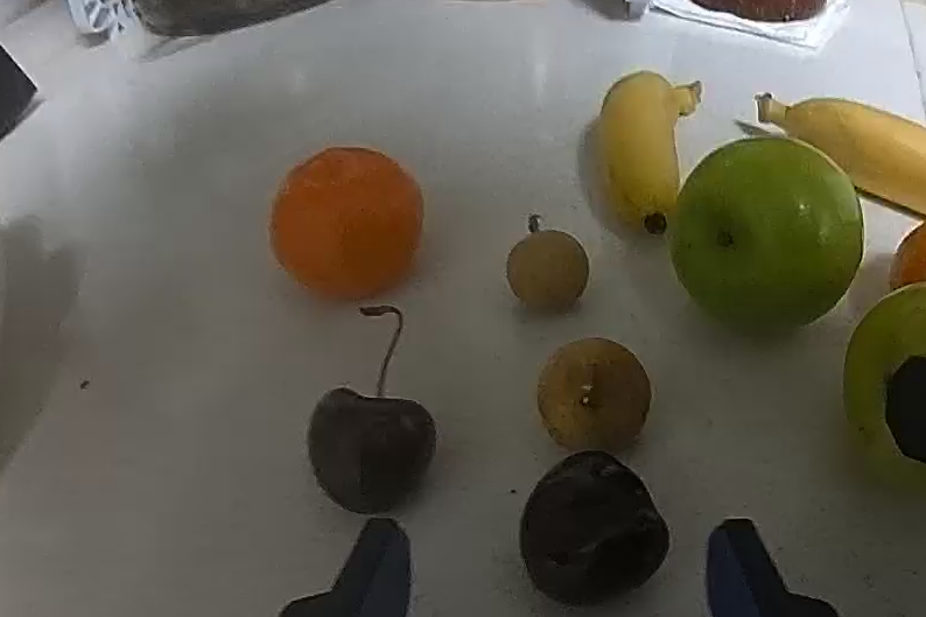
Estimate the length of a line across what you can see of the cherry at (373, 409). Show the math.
True size ≈ 2.6 cm
Edge pixels: (330, 391), (436, 436)
Apparent size = sqrt((436 - 330)^2 + (436 - 391)^2) = 115 px
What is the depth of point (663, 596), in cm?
14.3
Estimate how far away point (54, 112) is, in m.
0.343
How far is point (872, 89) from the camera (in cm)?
30.3
